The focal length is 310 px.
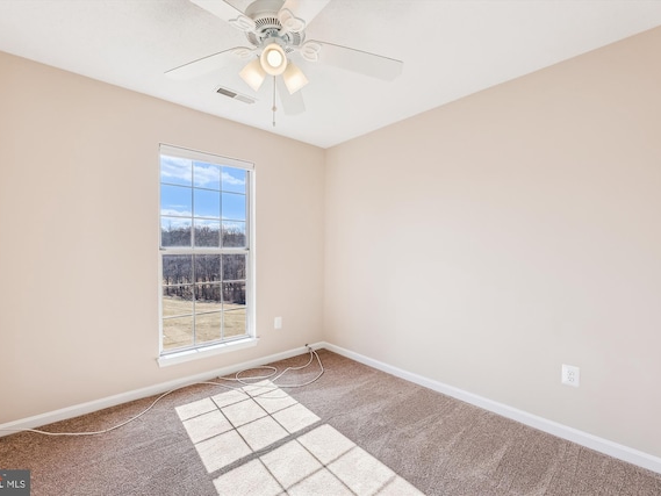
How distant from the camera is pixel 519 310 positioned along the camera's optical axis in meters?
2.24

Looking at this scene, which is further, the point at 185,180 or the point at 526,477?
the point at 185,180

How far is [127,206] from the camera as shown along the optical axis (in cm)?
237

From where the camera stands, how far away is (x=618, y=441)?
1868 millimetres

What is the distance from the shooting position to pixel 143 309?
2.46 metres

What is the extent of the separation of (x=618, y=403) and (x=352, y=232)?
238 centimetres

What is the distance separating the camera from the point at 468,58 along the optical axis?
201cm

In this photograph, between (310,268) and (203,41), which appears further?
(310,268)

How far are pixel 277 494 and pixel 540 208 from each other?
2.34 meters

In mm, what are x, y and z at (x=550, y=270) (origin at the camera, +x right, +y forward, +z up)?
(1457, 2112, -147)

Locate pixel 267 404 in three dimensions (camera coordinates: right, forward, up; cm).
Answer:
(-49, 239, -121)

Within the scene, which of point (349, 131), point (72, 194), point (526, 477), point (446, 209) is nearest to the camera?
point (526, 477)

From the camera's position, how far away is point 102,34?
174cm

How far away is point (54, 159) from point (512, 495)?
3378mm

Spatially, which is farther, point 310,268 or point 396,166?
point 310,268

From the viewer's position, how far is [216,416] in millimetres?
2206

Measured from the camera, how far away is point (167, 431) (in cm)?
202

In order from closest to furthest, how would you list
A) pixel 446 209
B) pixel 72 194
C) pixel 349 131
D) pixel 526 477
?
1. pixel 526 477
2. pixel 72 194
3. pixel 446 209
4. pixel 349 131

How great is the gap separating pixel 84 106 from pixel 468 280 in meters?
3.14

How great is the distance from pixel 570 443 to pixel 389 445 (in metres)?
1.14

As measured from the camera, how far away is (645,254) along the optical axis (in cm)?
179

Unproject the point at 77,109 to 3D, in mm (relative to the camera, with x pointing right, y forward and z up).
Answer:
(-1789, 2144, 975)

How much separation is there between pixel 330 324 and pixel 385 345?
0.80 m
